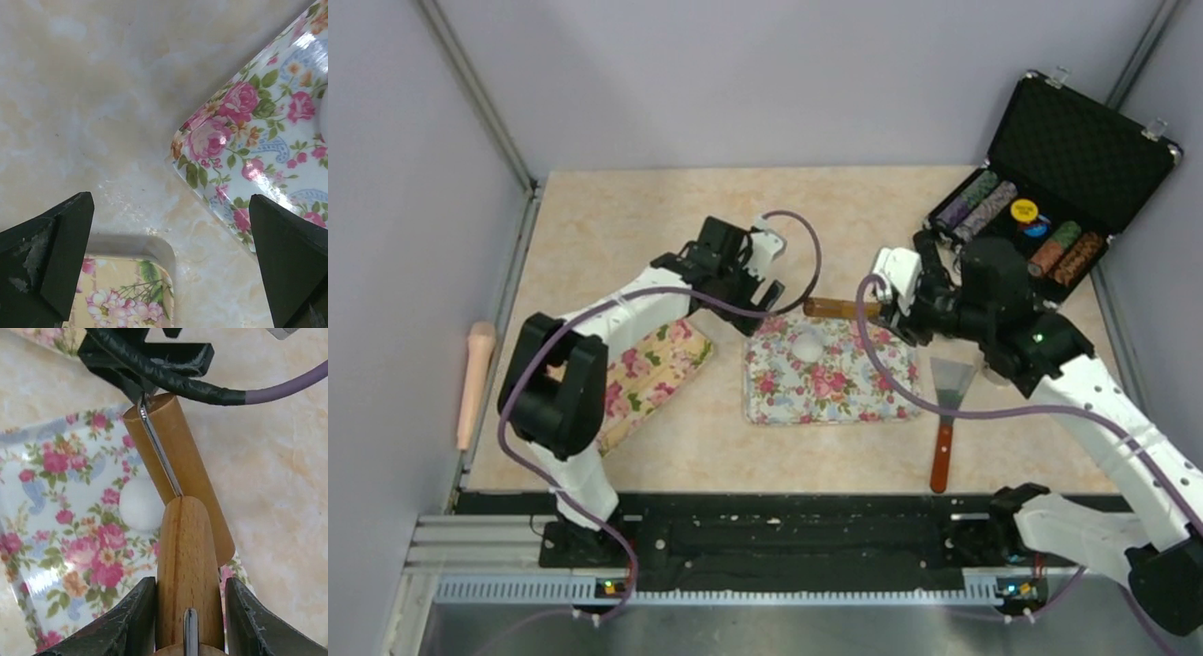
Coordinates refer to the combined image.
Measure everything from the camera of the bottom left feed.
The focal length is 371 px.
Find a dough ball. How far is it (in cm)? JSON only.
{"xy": [140, 504], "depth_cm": 35.9}
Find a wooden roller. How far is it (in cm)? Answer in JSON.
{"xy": [189, 473], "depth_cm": 18.6}
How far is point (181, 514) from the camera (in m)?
0.164
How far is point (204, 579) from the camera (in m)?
0.132
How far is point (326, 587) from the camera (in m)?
0.437
